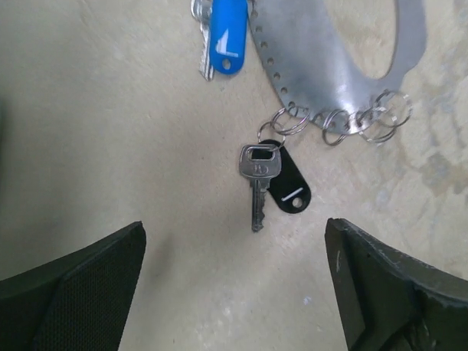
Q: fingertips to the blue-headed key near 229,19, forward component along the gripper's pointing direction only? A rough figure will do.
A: 10 cm
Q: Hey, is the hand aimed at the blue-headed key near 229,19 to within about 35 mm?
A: no
